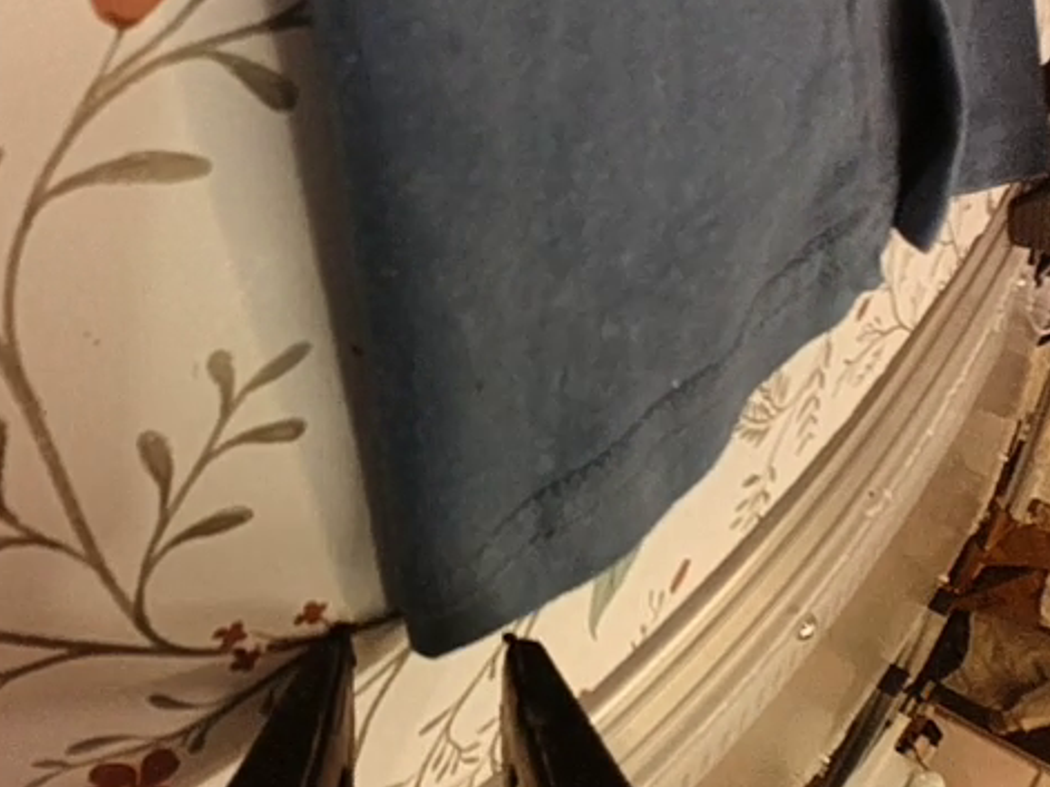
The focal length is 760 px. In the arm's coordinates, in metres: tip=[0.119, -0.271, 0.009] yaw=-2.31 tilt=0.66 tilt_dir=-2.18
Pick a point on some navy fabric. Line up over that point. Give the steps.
Navy fabric: at (676, 27)
Where the gripper would land: (411, 655)
Error right in the picture ≈ 0.044 m
Error up in the picture ≈ 0.081 m
Picture right, in the arm's axes = (cos(yaw), sin(yaw)) = (cos(-2.31), sin(-2.31)) = (-0.674, -0.739)
Picture up, in the arm's axes = (-sin(yaw), cos(yaw)) = (0.739, -0.674)
Move = error right × picture right + error up × picture up = 0.044 × (-0.674, -0.739) + 0.081 × (0.739, -0.674) = (0.030, -0.087) m
Goal = tip + move = (0.119, -0.271) + (0.030, -0.087) = (0.149, -0.358) m
Length of the move = √(0.030² + (-0.087)²) = 0.092 m
Lined up to begin with (within 0.02 m)? 0.092 ≥ 0.02, so no
